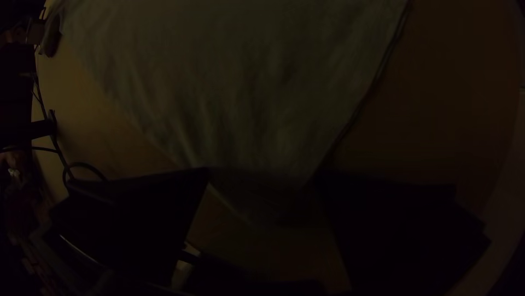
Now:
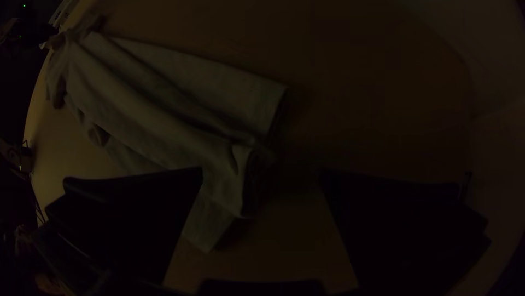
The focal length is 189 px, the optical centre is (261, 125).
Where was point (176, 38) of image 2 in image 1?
out of view
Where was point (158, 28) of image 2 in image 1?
out of view
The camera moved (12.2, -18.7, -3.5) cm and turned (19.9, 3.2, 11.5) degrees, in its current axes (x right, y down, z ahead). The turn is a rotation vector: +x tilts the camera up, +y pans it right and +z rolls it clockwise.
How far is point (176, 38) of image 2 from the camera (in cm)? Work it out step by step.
Match in image 1: out of view, so can't triangulate
Estimated depth ≈ 20.7 cm
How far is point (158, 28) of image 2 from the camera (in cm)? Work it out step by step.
Match in image 1: out of view, so can't triangulate
Estimated depth ≈ 21.6 cm
